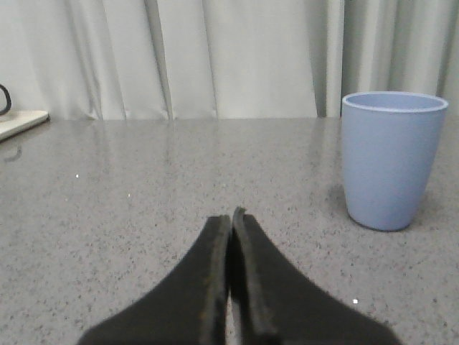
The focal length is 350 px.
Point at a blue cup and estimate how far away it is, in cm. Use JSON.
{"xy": [391, 129], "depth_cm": 25.8}
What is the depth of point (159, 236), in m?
0.302
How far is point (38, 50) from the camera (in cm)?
66.2
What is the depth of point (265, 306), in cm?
6.6
